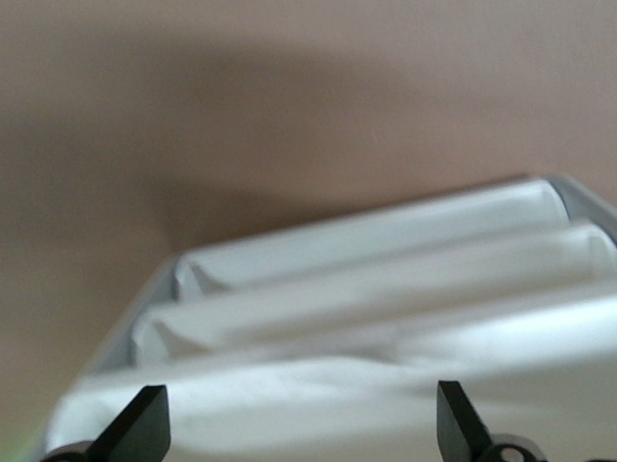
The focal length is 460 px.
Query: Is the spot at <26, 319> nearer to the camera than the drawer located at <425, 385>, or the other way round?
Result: The drawer located at <425, 385>
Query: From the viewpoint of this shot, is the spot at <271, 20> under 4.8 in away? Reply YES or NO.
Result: NO
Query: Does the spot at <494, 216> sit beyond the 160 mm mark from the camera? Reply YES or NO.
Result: YES
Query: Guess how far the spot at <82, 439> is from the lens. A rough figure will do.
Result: 20 cm
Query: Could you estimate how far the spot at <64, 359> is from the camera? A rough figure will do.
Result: 39 cm
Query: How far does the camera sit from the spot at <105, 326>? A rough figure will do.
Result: 38 cm
